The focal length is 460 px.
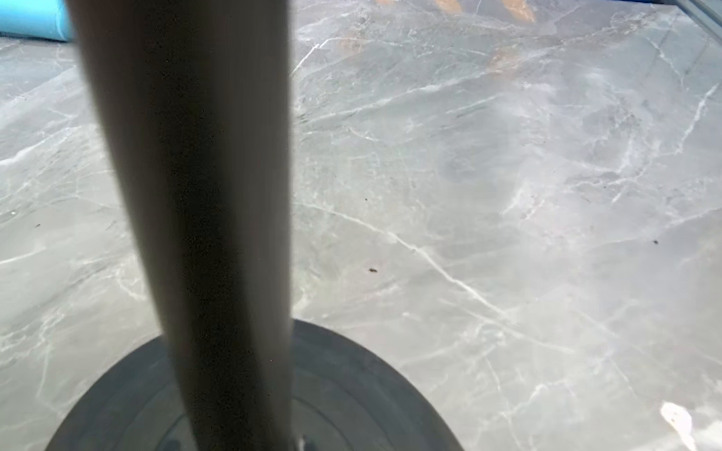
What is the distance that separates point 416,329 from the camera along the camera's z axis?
6.91 inches

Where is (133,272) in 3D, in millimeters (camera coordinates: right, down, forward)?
(-90, 18, 169)

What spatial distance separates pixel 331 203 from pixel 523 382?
10.1 centimetres

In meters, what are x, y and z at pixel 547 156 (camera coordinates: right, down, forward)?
(0.093, -0.035, 0.279)

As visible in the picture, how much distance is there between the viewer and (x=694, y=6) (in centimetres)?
52.5

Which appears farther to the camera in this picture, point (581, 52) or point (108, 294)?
point (581, 52)

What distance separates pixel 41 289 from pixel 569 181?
0.25m

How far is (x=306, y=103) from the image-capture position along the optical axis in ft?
0.96

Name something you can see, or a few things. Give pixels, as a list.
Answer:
- black stand pole (201, 165)

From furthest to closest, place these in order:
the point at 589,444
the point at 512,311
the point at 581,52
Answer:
the point at 581,52
the point at 512,311
the point at 589,444

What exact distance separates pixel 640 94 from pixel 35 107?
390 mm

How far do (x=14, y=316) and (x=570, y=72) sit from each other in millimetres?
376

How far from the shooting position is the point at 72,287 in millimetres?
158

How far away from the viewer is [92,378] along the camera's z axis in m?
0.14

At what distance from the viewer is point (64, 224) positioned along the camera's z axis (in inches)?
7.12

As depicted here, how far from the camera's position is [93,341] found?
0.471 feet

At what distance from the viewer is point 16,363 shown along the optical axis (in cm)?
13.2

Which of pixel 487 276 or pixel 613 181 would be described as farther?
pixel 613 181
